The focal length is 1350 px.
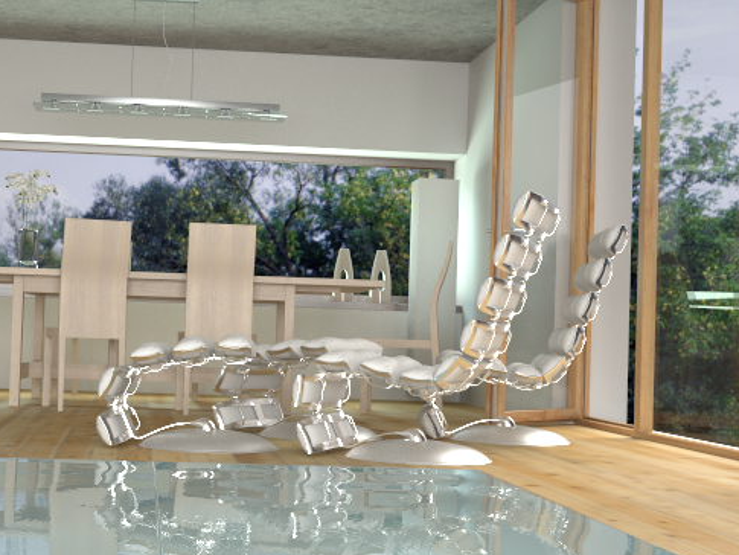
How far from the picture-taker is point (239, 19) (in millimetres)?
8624

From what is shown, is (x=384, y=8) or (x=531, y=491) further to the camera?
(x=384, y=8)

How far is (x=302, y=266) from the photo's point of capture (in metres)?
10.1

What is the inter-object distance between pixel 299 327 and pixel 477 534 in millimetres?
6520

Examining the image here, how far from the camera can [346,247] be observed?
10.1 metres

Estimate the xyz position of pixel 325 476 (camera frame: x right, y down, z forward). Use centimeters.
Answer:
(-14, 63, 426)

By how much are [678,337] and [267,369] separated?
6.16 ft

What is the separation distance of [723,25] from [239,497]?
341 centimetres

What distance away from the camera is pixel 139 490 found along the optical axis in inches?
145

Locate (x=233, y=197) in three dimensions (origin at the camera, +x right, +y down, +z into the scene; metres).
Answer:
(-1.01, -0.59, 9.99)

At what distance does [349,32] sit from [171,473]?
17.4ft

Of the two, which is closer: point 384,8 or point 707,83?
point 707,83

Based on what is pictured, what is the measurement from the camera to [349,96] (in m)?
9.72

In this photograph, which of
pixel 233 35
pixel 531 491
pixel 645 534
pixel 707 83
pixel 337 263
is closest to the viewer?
pixel 645 534

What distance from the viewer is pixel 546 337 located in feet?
23.9

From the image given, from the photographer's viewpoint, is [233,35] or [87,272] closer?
[87,272]

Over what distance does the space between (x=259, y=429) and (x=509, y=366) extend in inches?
46.8

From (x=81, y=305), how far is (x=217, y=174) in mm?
3062

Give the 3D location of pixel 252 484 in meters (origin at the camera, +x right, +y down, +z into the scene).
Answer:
(-0.35, 0.61, 3.95)

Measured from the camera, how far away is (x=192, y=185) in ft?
32.6

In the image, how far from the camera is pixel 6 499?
11.1 ft

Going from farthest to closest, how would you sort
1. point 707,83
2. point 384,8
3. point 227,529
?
point 384,8
point 707,83
point 227,529

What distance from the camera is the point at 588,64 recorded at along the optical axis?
7.66m
